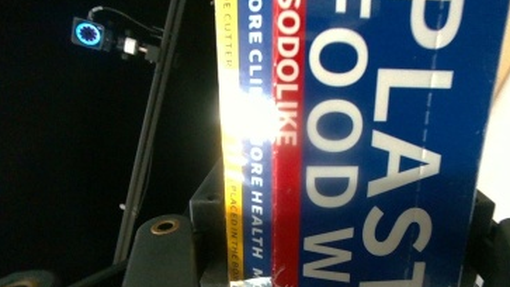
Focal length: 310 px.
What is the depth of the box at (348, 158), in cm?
6.7
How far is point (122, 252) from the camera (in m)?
1.088
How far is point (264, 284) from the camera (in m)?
0.072
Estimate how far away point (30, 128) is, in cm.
87.8
